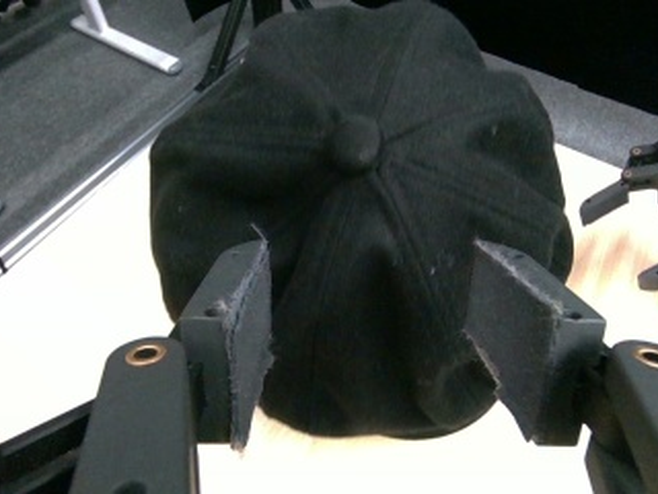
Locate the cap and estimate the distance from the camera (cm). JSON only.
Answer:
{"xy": [358, 186], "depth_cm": 15.4}

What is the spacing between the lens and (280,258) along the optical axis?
0.575 feet

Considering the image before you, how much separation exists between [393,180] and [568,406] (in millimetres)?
93

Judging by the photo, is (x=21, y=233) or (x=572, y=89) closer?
(x=21, y=233)

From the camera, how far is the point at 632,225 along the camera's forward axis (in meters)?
0.45

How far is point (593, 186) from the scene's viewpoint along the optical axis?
0.47 m

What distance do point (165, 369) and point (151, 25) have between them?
6.276 feet

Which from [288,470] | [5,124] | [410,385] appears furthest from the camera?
[5,124]

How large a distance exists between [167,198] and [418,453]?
26.4cm

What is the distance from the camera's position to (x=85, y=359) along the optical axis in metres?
0.36

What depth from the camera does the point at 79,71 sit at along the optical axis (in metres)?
1.52

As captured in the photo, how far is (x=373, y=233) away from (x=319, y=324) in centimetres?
4.1

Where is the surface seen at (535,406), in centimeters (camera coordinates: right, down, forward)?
(3.6, 2.8, 7.7)

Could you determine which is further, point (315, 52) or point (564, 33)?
point (564, 33)

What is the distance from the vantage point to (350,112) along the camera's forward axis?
158mm

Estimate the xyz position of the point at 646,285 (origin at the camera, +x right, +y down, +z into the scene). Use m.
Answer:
(0.225, 0.027, 0.313)

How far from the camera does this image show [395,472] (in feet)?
1.07

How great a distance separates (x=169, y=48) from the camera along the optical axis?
1.59m
